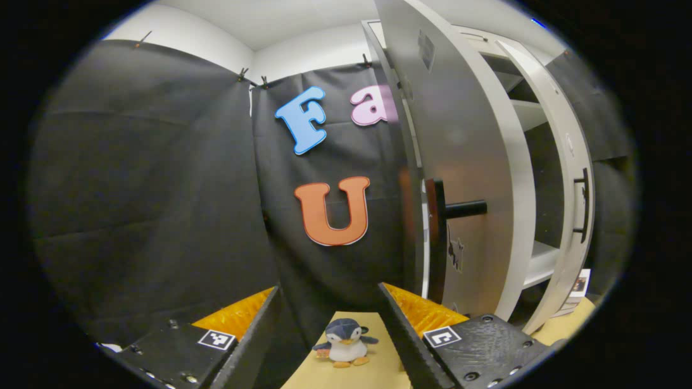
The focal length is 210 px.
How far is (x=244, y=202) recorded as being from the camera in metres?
0.83

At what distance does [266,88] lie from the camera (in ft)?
3.23

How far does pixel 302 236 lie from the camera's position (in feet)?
3.25

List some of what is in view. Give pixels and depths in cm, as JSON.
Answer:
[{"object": "small plush penguin", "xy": [344, 343], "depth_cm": 47.4}]

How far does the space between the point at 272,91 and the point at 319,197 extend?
765mm

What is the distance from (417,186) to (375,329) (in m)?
0.78

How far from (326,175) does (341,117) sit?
0.35m

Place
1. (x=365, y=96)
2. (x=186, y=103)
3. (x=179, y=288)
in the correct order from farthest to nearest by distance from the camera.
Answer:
(x=365, y=96) > (x=186, y=103) > (x=179, y=288)

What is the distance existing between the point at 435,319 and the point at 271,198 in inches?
39.39

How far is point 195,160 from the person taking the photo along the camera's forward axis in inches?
24.49

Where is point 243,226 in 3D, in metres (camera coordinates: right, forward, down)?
(-0.451, 0.802, 0.158)

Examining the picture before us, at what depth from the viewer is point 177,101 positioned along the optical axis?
19.90 inches

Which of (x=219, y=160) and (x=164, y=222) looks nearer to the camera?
(x=164, y=222)

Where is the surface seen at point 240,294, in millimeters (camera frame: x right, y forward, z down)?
(-456, 702, 503)

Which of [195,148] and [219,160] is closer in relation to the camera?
[195,148]

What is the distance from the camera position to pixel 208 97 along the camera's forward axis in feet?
2.15

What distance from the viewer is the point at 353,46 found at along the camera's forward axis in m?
0.95

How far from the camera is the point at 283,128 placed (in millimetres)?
987
